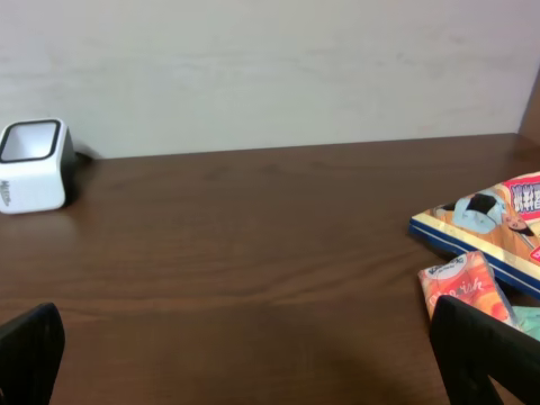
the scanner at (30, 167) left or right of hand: Left
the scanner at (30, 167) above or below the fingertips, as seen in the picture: Above
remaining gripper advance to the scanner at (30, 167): 33.8 centimetres
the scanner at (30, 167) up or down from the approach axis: Down
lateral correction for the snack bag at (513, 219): Right
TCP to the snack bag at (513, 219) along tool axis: 21.5 centimetres
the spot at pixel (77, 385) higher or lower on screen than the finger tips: Lower
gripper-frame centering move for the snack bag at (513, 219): 24.1 centimetres to the right, 7.7 centimetres down
